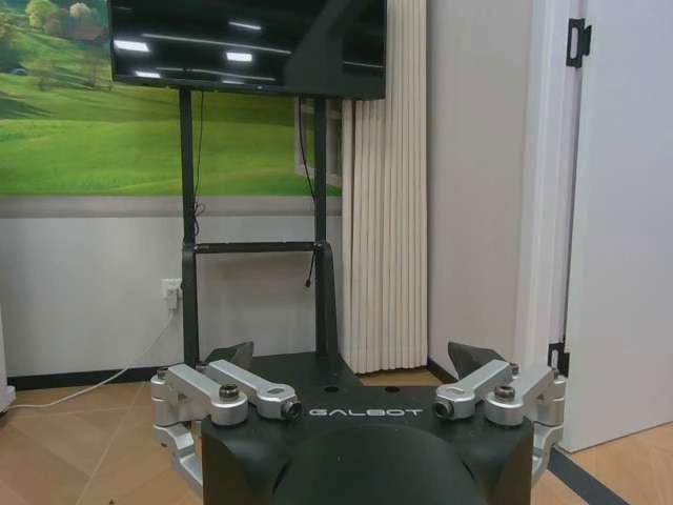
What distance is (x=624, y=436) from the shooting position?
1.346 m

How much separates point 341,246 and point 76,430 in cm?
115.9

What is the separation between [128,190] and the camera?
5.301 feet

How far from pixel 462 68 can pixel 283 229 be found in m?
0.935

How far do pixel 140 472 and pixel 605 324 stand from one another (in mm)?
1437

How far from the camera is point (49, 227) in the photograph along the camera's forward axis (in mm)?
1571

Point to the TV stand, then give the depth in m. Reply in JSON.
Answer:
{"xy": [253, 248], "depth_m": 1.461}

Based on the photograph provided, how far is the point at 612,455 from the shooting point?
1.252 metres

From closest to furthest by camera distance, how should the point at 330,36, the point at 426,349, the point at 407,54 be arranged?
the point at 330,36 < the point at 407,54 < the point at 426,349

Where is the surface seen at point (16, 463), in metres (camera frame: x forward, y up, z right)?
(1.169, -0.596, -0.904)

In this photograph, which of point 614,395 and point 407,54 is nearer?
point 614,395

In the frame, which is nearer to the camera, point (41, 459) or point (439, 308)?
point (41, 459)

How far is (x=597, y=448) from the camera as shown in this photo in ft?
4.207

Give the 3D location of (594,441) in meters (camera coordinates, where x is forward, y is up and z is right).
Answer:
(1.298, -0.592, 0.837)

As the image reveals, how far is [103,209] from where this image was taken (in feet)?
5.266

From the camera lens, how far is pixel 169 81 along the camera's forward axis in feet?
4.491

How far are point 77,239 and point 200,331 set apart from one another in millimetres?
604

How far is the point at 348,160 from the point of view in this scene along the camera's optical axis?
1670 millimetres
